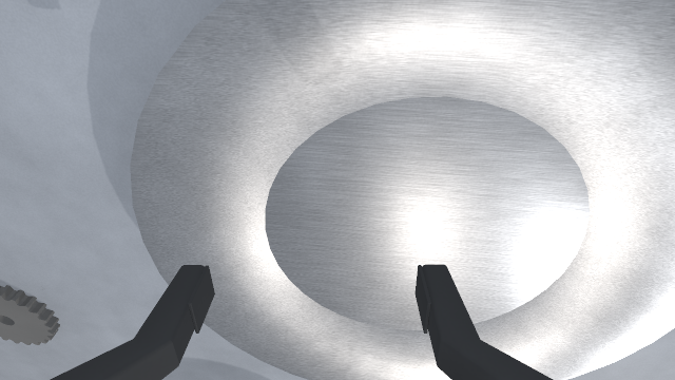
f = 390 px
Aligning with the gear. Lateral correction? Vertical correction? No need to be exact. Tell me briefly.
About 0.18 m to the left and 0.10 m down.

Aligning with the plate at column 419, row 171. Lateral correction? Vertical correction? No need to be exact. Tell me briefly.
About 0.04 m to the right and 0.02 m up.

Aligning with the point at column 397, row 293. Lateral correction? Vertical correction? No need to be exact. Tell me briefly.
About 0.04 m to the right and 0.06 m down.

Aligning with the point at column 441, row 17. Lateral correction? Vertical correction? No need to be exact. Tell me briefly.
About 0.04 m to the right and 0.07 m up.

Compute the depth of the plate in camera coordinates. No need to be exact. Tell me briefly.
Maybe 0.15 m.

